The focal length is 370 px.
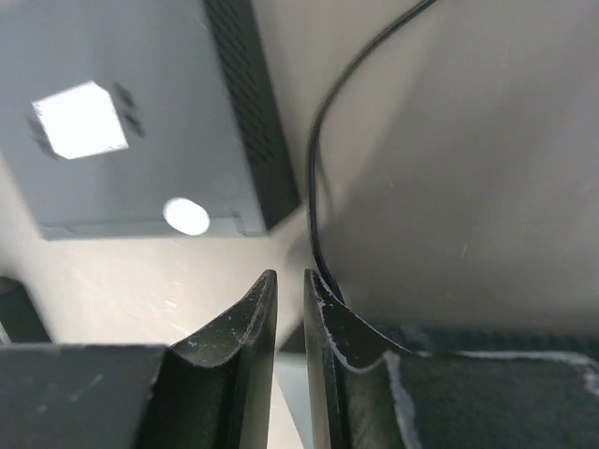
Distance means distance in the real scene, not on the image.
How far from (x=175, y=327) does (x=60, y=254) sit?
0.11 meters

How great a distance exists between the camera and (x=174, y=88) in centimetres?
11.8

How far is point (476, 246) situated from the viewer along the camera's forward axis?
117 millimetres

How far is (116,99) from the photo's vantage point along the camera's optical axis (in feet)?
0.43

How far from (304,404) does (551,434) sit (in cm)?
13.7

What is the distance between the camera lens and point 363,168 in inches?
4.91

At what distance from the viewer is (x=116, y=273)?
0.760ft

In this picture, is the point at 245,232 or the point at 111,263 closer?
the point at 245,232

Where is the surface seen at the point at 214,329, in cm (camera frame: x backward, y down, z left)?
(-8.6, 2.4, 2.0)

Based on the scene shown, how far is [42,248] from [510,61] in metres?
0.31

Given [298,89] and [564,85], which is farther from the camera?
[298,89]

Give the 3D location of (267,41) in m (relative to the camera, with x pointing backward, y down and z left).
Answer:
(-0.123, -0.063, 0.011)

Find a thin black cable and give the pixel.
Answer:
(312,187)

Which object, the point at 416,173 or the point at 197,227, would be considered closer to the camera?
the point at 416,173

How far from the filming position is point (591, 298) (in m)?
0.11

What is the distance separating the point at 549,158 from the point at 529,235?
0.02m

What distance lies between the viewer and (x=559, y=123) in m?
0.09

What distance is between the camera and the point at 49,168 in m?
0.17
